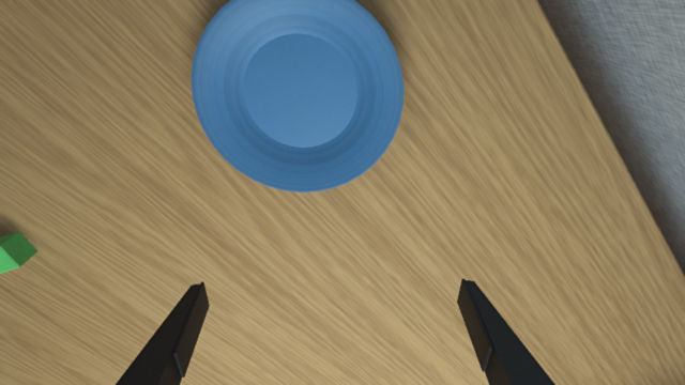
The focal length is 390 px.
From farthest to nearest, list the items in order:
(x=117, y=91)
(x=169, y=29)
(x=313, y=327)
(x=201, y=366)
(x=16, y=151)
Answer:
(x=201, y=366) → (x=313, y=327) → (x=16, y=151) → (x=117, y=91) → (x=169, y=29)

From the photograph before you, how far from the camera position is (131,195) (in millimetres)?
392

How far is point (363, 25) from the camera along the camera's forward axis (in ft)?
0.969

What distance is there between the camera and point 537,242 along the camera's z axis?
1.349 ft

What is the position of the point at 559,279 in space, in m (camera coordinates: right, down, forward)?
(0.241, 0.097, 0.435)

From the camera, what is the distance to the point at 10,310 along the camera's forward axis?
0.472m

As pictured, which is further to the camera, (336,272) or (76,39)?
(336,272)

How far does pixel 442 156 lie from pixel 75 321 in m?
0.475

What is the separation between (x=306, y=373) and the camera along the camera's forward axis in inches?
20.47

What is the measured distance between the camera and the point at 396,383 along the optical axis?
20.73 inches

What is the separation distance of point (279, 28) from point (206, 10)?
6.0 cm

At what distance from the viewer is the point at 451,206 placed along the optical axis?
15.44 inches

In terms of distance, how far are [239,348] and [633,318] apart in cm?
47.8

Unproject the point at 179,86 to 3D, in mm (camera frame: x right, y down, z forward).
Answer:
(-141, -92, 338)

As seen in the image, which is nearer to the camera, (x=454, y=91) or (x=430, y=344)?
(x=454, y=91)

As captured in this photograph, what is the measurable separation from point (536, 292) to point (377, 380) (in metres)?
0.236

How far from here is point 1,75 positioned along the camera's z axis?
33.6 cm
